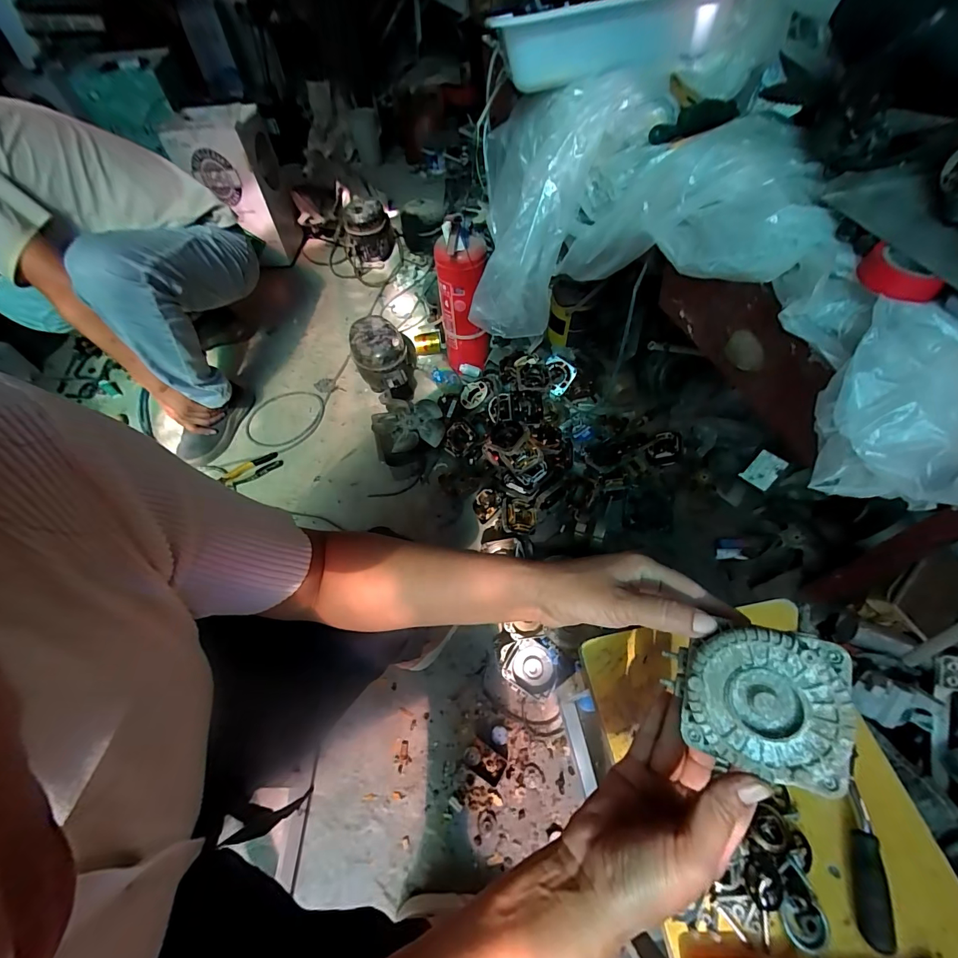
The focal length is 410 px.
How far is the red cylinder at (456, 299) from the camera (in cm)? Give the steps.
Opposite edges: (455, 216), (459, 372)
True size ≈ 40.7 cm
Apparent size = √((459 - 455)² + (372 - 216)²) = 156 px
Depth = focal length × true size / apparent size = 410 × 40.7 / 156 = 107.0 cm
